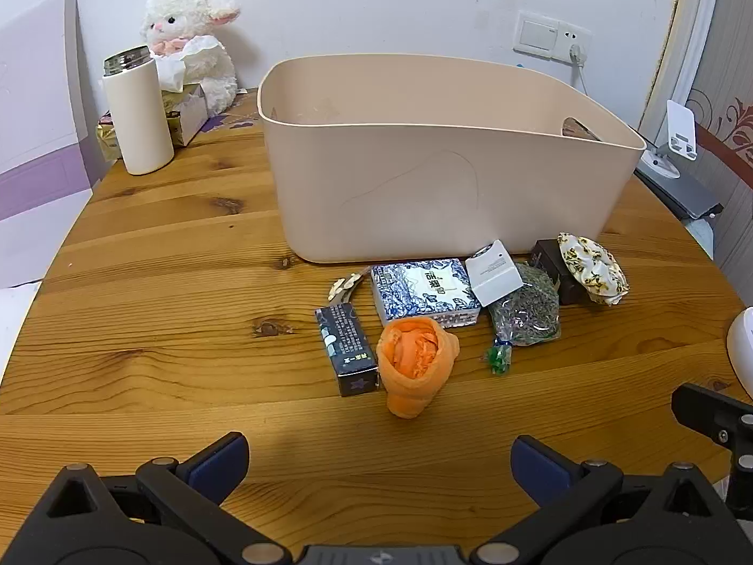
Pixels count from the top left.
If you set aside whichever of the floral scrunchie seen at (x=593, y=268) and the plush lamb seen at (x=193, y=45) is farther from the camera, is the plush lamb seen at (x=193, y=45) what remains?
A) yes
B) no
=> B
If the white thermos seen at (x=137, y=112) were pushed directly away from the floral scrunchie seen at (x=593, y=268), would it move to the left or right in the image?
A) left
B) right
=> A
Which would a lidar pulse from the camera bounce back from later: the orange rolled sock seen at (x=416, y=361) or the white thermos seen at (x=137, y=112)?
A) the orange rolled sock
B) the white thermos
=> B
